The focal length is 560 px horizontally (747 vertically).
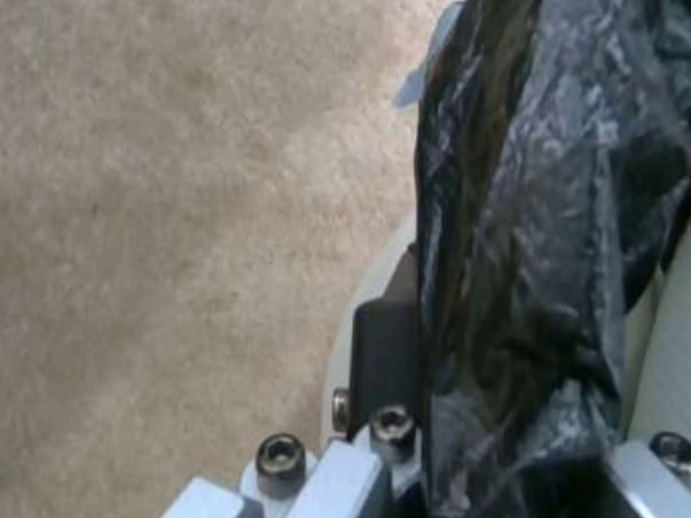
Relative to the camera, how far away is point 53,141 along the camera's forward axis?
0.459 m

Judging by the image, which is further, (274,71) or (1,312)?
(274,71)

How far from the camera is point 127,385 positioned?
1.356 feet

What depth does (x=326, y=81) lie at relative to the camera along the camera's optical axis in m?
0.561

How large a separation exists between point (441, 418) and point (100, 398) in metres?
0.375

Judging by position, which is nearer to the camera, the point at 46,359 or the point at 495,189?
the point at 495,189

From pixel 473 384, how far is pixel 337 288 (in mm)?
407

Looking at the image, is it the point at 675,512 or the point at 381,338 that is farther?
the point at 381,338

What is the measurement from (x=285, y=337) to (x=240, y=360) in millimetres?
40

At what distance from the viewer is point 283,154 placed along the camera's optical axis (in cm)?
51.8

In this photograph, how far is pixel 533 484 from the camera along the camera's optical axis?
7.8 cm

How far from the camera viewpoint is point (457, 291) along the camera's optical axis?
0.088 metres

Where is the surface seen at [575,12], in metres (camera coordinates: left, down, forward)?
(-0.035, -0.028, 0.084)

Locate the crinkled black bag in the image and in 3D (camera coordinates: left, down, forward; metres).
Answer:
[544,225], at (-0.029, -0.004, 0.081)

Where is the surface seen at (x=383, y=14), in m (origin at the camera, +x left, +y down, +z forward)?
(-0.042, -0.199, 0.615)

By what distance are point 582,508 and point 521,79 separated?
52 millimetres

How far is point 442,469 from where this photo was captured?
3.32 inches

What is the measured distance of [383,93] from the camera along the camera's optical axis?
57.7cm
